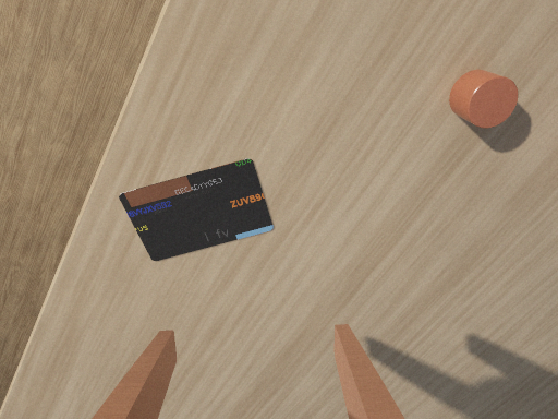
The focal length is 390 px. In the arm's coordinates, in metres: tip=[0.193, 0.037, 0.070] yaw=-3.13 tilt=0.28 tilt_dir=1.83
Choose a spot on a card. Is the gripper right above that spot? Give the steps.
Card: pixel (198, 210)
Going straight down, the gripper lands at: (248, 221)
Error right in the image: about -0.032 m
Error up in the image: about 0.011 m
Image right, in the arm's axes = (cos(yaw), sin(yaw)) = (cos(-3.13), sin(-3.13)) = (-1.000, -0.012)
Image up, in the arm's axes = (-sin(yaw), cos(yaw)) = (0.012, -1.000)
Move = error right * image right + error up * image up = -0.032 * (-1.000, -0.012) + 0.011 * (0.012, -1.000) = (0.032, -0.011) m
Goal = tip + move = (0.193, 0.037) + (0.032, -0.011) = (0.225, 0.026) m
Length of the move = sqrt(0.032^2 + (-0.011)^2) = 0.034 m
Lined up (within 0.02 m)? 0.034 >= 0.02, so no
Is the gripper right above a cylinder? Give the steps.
Cylinder: pixel (483, 98)
Going straight down, the gripper lands at: (248, 221)
Error right in the image: about 0.130 m
Error up in the image: about 0.079 m
Image right, in the arm's axes = (cos(yaw), sin(yaw)) = (cos(-3.13), sin(-3.13)) = (-1.000, -0.012)
Image up, in the arm's axes = (-sin(yaw), cos(yaw)) = (0.012, -1.000)
Move = error right * image right + error up * image up = 0.130 * (-1.000, -0.012) + 0.079 * (0.012, -1.000) = (-0.129, -0.081) m
Goal = tip + move = (0.193, 0.037) + (-0.129, -0.081) = (0.064, -0.044) m
Length of the move = sqrt((-0.129)^2 + (-0.081)^2) = 0.152 m
Lined up (within 0.02 m)? 0.152 >= 0.02, so no
